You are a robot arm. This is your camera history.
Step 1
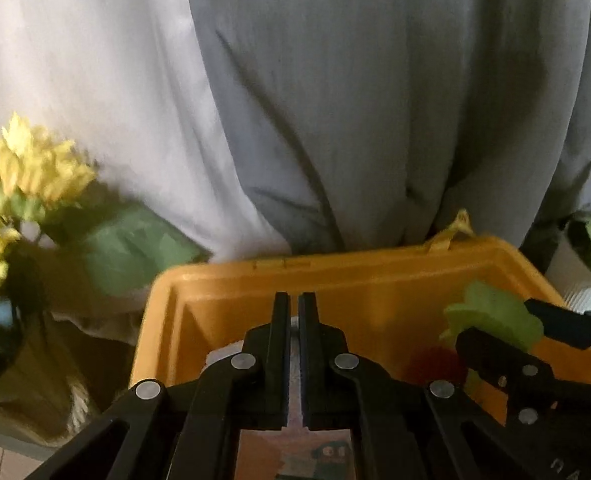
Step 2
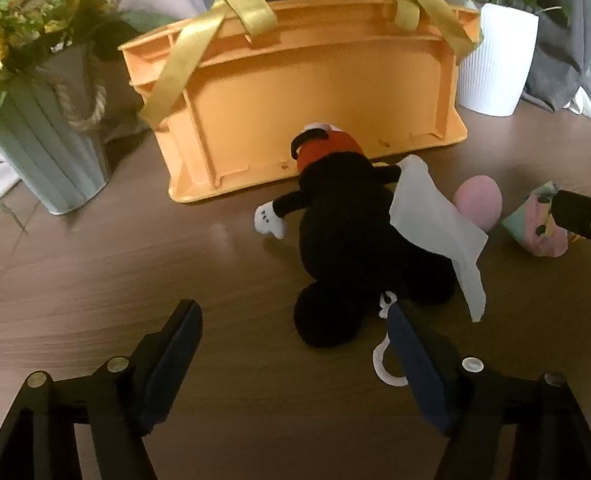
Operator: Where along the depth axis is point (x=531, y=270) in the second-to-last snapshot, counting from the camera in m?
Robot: Approximately 0.202 metres.
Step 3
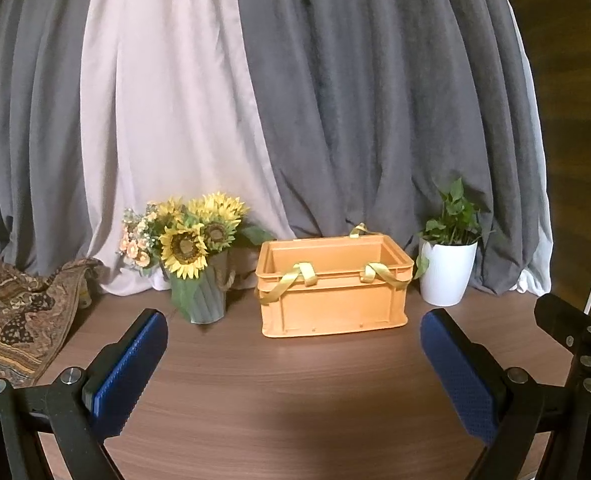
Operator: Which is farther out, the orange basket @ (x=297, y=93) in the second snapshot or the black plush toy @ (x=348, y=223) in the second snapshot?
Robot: It's the orange basket.
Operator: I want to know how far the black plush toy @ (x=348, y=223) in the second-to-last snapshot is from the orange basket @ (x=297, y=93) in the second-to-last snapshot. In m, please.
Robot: About 0.120 metres apart.
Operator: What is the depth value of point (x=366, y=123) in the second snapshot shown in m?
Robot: Depth: 0.241 metres.
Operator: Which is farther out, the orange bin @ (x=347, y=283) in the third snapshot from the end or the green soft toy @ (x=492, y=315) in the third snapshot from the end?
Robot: That's the orange bin.
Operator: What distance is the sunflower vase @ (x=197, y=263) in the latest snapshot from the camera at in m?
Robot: Maybe 0.516 metres.
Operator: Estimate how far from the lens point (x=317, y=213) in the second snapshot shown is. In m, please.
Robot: Somewhere near 0.155 metres.
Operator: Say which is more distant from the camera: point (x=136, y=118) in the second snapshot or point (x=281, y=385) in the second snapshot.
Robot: I'd go with point (x=136, y=118) in the second snapshot.
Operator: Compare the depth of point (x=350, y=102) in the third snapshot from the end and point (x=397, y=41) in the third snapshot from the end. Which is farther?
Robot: That would be point (x=350, y=102) in the third snapshot from the end.
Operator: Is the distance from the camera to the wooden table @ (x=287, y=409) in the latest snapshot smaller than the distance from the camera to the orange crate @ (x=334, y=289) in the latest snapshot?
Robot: Yes.
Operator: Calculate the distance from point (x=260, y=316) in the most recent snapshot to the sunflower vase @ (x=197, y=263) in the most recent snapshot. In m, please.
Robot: The distance is about 0.216 metres.
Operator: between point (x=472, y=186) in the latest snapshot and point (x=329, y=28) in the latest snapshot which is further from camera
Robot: Point (x=472, y=186) in the latest snapshot is deeper.
